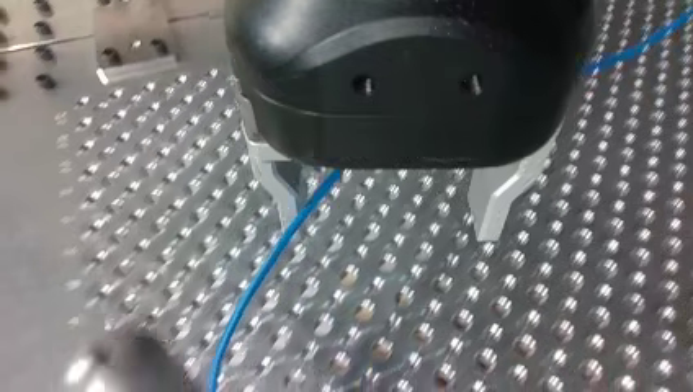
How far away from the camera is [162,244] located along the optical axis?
0.25 meters

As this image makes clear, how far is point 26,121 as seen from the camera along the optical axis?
0.30 m

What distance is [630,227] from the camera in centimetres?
25.9

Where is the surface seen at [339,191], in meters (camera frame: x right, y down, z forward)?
(-0.007, -0.011, 0.269)

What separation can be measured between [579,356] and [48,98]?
1.078 feet

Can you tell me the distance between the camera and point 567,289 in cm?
23.7

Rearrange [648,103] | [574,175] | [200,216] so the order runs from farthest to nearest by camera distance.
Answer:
1. [648,103]
2. [574,175]
3. [200,216]

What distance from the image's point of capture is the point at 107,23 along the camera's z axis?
34.5 centimetres

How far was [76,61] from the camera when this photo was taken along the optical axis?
1.078 ft

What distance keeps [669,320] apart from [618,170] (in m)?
0.09

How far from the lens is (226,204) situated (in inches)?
10.36

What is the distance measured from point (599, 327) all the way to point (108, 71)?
1.039 ft

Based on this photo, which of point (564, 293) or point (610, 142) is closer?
point (564, 293)

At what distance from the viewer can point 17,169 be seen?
10.80 inches

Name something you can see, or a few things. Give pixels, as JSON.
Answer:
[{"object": "cable", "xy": [268, 260]}]

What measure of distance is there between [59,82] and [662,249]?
0.36m

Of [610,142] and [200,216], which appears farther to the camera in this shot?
[610,142]

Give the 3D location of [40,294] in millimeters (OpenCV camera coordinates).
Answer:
(-145, 39, 231)
